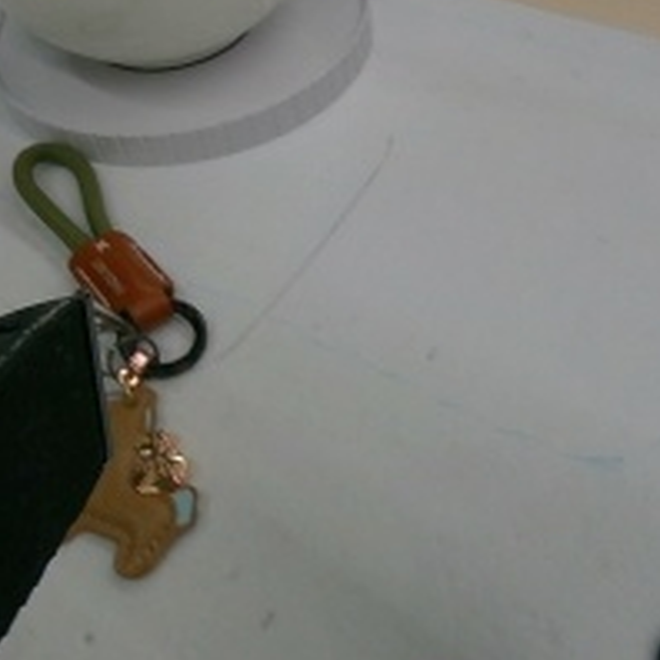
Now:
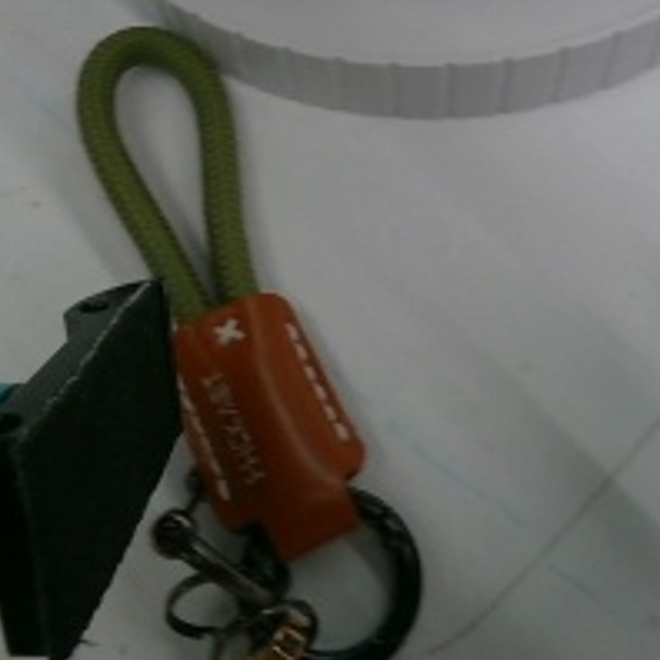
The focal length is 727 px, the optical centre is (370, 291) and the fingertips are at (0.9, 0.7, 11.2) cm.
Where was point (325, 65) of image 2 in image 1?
[137, 141]
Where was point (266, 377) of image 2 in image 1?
[123, 260]
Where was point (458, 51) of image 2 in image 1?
[200, 124]
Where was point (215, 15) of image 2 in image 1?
[80, 127]
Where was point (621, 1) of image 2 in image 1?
[274, 93]
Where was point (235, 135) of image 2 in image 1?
[98, 183]
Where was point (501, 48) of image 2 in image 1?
[219, 119]
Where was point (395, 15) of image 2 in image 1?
[169, 115]
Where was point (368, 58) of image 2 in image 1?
[158, 133]
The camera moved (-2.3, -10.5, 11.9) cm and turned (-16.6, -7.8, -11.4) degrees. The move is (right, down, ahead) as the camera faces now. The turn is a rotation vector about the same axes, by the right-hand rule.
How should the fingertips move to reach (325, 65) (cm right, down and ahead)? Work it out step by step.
Match in image 1: (137, 141)
Lens distortion: small
Without the rotation = (137, 141) rotated by (16.6, 7.8, 11.4) degrees = (280, -128)
Shift in y = -128 - 65 = -193 px
Pixels from centre = -128 - 291 = -419 px
Depth = (focal length · move down - pixels from centre · move ahead) / shift = (727 · (-10.5) - (-419) · 11.9) / (-193) = (-7633.5 - (-4986.1)) / (-193) = -2647.4 / (-193) = 13.7 cm
Right of the camera = (x - centre x) · depth / focal length = (325 - 370) · 13.7 / 727 = -0.8 cm
Down from the camera = (y - centre y) · depth / focal length = (65 - 291) · 13.7 / 727 = -4.3 cm
Offset = (right, down, depth) - fingertips = (-0.8, -4.3, 13.7) - (0.9, 0.7, 11.2) = (-1.7, -5.0, 2.5) cm
Between the fingers? no
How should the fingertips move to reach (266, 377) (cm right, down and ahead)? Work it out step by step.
Match in image 1: (123, 260)
Lens distortion: small
Without the rotation = (123, 260) rotated by (16.6, 7.8, 11.4) degrees = (250, 5)
Shift in y = 5 - 377 = -372 px
Pixels from centre = 5 - 291 = -286 px
Depth = (focal length · move down - pixels from centre · move ahead) / shift = (727 · (-10.5) - (-286) · 11.9) / (-372) = (-7633.5 - (-3403.4)) / (-372) = -4230.1 / (-372) = 11.4 cm
Right of the camera = (x - centre x) · depth / focal length = (266 - 370) · 11.4 / 727 = -1.6 cm
Down from the camera = (y - centre y) · depth / focal length = (377 - 291) · 11.4 / 727 = 1.3 cm
Offset = (right, down, depth) - fingertips = (-1.6, 1.3, 11.4) - (0.9, 0.7, 11.2) = (-2.5, 0.6, 0.2) cm
Between the fingers? maybe
